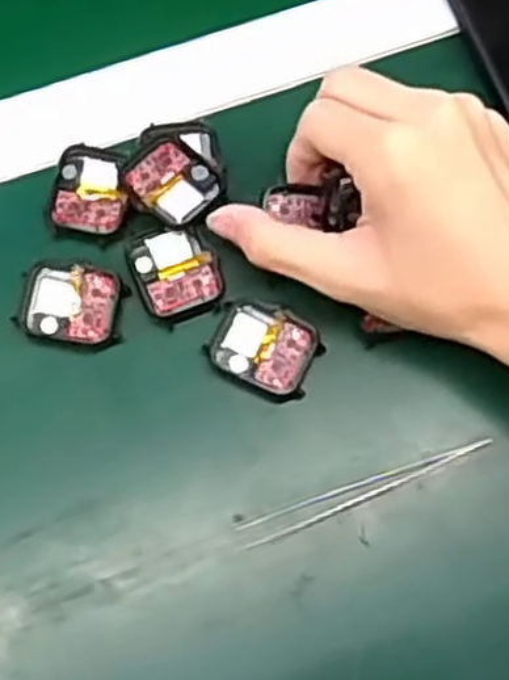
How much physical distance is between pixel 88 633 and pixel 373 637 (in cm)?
11.9

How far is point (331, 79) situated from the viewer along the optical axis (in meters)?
0.386

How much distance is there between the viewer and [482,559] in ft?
1.249

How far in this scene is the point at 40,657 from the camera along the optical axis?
1.208 feet

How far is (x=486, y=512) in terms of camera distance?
1.272 feet

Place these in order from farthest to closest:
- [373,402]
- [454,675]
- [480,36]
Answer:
[480,36]
[373,402]
[454,675]

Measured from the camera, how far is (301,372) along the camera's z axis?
15.67 inches

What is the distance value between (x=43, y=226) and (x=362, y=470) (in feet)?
0.600

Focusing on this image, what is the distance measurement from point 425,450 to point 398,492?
23 mm

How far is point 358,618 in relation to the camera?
0.374 m

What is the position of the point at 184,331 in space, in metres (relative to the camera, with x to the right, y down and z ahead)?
(-0.032, -0.004, 0.406)

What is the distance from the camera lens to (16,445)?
39.1 cm

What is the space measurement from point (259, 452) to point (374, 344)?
7.1 centimetres

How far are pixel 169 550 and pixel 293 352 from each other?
0.102 m

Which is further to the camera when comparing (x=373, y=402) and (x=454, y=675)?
(x=373, y=402)

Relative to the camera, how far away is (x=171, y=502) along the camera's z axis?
0.386 metres

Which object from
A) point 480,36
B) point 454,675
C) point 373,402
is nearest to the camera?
point 454,675

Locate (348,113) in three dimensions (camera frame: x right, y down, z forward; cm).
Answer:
(3.8, -9.1, 36.8)

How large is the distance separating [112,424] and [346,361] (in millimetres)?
108

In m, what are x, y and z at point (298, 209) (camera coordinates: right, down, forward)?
(0.020, -0.059, 0.414)

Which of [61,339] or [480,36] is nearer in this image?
[61,339]

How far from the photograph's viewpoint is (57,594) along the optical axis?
1.233ft

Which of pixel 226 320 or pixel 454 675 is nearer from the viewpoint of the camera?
pixel 454 675
